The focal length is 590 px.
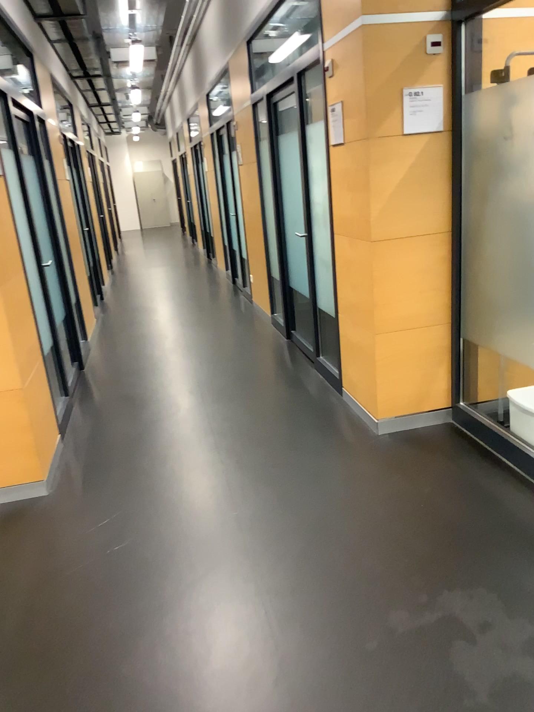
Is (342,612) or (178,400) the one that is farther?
(178,400)

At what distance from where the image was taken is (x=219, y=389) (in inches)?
166

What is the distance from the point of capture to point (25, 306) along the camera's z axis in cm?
304

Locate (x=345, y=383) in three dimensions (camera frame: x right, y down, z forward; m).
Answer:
(0.49, 0.22, 3.62)

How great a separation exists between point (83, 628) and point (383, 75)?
2.69 metres

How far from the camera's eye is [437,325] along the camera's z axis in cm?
325

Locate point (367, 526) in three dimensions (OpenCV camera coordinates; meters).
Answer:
(0.43, 0.75, 2.50)

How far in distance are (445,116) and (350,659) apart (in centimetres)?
245

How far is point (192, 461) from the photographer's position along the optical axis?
3.20m

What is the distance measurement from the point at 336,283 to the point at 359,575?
1.62 m

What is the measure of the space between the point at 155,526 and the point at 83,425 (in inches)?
54.5

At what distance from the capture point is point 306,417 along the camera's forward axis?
366 cm

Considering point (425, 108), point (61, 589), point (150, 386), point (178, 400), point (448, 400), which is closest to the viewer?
point (61, 589)

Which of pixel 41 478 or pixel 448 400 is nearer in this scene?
pixel 41 478

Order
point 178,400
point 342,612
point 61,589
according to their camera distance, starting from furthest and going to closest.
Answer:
point 178,400 → point 61,589 → point 342,612

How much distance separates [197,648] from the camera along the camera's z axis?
1920 millimetres

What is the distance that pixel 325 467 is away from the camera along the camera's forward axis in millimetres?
3021

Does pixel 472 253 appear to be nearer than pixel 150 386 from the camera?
Yes

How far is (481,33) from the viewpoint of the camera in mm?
2895

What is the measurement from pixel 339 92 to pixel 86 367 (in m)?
3.17

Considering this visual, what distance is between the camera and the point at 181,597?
216 cm

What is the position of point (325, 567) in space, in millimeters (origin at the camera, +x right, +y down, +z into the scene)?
(228, 839, 2254)

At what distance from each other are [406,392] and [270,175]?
248cm
